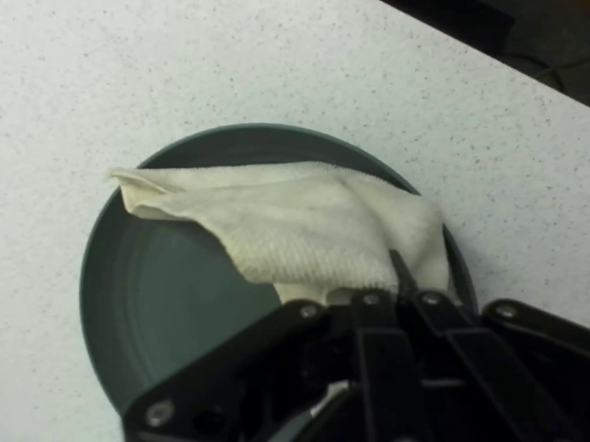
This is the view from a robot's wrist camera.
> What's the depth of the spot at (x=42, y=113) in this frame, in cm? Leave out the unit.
32.0
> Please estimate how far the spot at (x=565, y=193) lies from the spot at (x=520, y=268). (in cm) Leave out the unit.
5.1
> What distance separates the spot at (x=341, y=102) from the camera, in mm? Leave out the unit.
279
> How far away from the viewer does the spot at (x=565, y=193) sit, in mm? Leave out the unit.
262
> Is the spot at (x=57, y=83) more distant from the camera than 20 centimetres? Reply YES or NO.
YES.
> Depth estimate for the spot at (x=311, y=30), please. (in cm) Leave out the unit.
27.5
